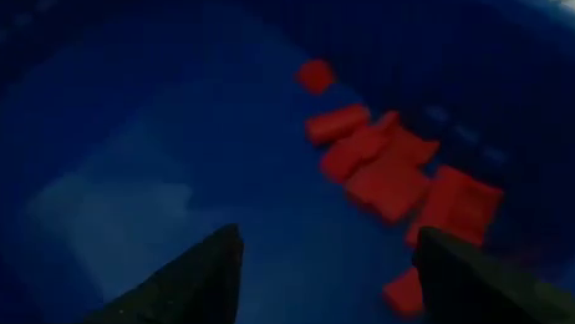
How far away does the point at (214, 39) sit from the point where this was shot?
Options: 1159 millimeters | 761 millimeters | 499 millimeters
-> 499 millimeters
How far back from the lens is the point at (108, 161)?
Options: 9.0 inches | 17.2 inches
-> 17.2 inches
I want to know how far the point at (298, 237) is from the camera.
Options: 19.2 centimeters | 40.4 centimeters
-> 40.4 centimeters
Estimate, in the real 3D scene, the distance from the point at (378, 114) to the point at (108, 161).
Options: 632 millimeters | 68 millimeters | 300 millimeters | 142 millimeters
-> 300 millimeters
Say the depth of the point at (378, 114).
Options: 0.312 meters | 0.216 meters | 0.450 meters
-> 0.450 meters
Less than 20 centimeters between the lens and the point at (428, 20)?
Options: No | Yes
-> No
